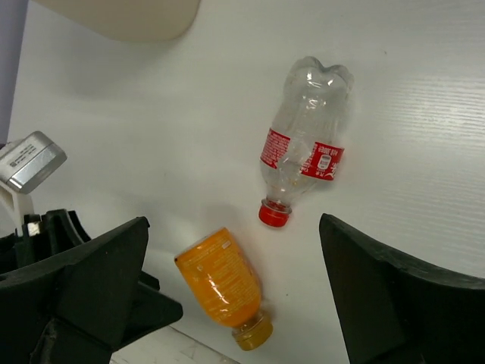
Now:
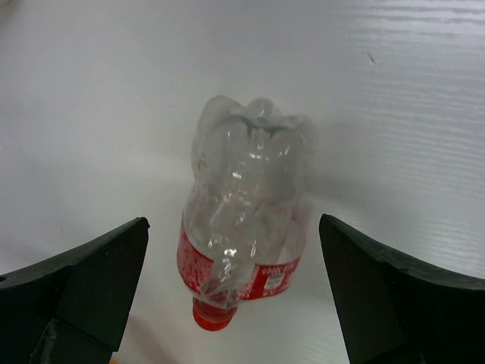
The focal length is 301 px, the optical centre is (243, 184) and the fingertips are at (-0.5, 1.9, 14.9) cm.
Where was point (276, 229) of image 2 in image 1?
[329, 120]
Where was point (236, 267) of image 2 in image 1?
[304, 143]
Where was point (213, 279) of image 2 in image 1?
[288, 153]
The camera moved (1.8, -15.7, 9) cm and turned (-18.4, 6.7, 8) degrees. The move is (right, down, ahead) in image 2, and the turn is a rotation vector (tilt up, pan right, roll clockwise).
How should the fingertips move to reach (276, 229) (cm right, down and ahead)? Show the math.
In image 1: (329, 120)
Lens distortion: small
With the camera's turn undone = (329, 120) rotated by (18.4, -6.7, -8) degrees = (283, 0)
Shift in y = 0 − 229 = -229 px
Pixels from centre = 0 − 184 = -184 px
Depth = (focal length × move down − pixels from centre × move ahead) / shift = (301 × (-15.7) − (-184) × 9) / (-229) = (-4725.7 − (-1656)) / (-229) = -3069.7 / (-229) = 13.4 cm
Right of the camera = (x − centre x) × depth / focal length = (276 − 243) × 13.4 / 301 = 1.5 cm
Down from the camera = (y − centre y) × depth / focal length = (229 − 184) × 13.4 / 301 = 2.0 cm
From the fingertips = (right, down, depth) − fingertips = (1.5, 2.0, 13.4) − (-0.5, 1.9, 14.9) = (2.0, 0.1, -1.5) cm
Would the fingertips close on that exact spot? maybe
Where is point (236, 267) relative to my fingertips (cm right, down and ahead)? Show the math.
In image 1: (304, 143)
Lens distortion: small
With the camera's turn undone = (304, 143) rotated by (18.4, -6.7, -8) degrees = (258, 31)
Shift in y = 31 − 267 = -236 px
Pixels from centre = 31 − 184 = -153 px
Depth = (focal length × move down − pixels from centre × move ahead) / shift = (301 × (-15.7) − (-153) × 9) / (-236) = (-4725.7 − (-1377)) / (-236) = -3348.7 / (-236) = 14.2 cm
Right of the camera = (x − centre x) × depth / focal length = (236 − 243) × 14.2 / 301 = -0.3 cm
Down from the camera = (y − centre y) × depth / focal length = (267 − 184) × 14.2 / 301 = 3.9 cm
From the fingertips = (right, down, depth) − fingertips = (-0.3, 3.9, 14.2) − (-0.5, 1.9, 14.9) = (0.2, 2.0, -0.7) cm
Would the fingertips close on that exact spot? yes
